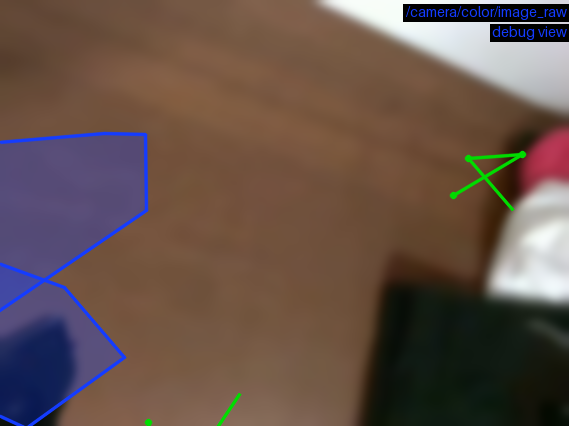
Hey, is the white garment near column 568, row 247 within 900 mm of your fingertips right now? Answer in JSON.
{"value": true}
